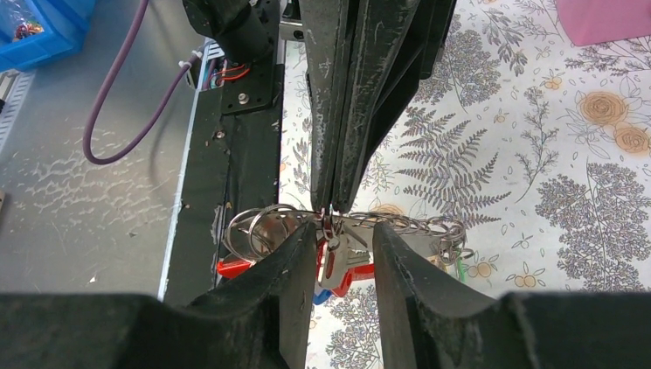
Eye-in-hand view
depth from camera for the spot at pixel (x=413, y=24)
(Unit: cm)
14.7 cm.
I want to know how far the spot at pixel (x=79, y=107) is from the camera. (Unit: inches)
Its depth is about 23.2 in.
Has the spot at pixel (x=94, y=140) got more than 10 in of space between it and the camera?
Yes
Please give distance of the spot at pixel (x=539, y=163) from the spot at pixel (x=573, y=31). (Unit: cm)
It comes to 15.7 cm.
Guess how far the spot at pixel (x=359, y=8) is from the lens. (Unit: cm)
12.7 cm from the camera.
